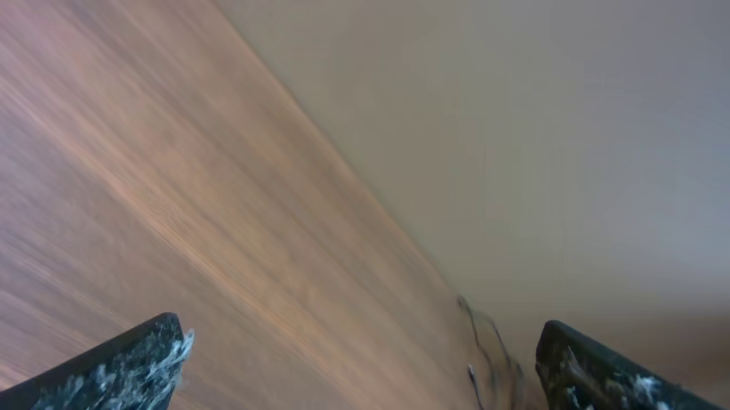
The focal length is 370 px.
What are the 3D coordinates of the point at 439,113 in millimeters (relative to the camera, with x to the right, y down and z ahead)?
(121, -152, 602)

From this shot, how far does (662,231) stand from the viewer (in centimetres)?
66.3

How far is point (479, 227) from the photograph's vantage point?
705 millimetres

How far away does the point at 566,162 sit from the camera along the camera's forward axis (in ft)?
2.028

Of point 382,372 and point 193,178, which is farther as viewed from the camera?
point 382,372

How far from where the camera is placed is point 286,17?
554mm

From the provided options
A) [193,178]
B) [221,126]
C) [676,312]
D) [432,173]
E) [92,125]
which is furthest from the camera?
[676,312]

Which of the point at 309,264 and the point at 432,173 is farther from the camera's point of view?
the point at 432,173

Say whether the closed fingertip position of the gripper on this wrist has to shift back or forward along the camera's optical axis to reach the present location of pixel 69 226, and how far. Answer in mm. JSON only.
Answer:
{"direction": "forward", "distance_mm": 141}

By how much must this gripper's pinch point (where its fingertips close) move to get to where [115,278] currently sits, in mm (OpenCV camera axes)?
(-166, 15, 150)

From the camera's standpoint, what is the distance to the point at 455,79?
572 mm

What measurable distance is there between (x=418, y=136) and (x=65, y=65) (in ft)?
1.537

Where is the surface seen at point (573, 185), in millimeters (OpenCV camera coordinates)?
(360, -37, 637)

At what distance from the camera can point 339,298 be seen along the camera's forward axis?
0.440m

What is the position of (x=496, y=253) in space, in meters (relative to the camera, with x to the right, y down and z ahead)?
(0.260, 0.094, 0.732)

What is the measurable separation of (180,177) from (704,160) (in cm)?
75.5

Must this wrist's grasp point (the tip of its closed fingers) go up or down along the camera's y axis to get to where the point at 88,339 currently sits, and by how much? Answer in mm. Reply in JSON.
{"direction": "down", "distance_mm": 45}

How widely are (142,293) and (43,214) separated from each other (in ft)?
0.250

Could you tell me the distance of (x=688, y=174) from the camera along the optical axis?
23.70 inches

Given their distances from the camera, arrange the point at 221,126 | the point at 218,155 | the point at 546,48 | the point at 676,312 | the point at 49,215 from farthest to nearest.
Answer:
the point at 676,312, the point at 546,48, the point at 221,126, the point at 218,155, the point at 49,215

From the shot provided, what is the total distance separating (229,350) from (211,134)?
0.740ft

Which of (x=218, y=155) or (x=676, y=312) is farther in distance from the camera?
(x=676, y=312)

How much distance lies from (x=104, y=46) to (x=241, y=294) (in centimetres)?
25.8

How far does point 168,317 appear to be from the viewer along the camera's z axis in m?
0.089

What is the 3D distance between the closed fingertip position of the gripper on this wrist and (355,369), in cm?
33.7

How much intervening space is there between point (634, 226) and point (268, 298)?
663mm

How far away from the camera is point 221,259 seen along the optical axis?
0.325 metres
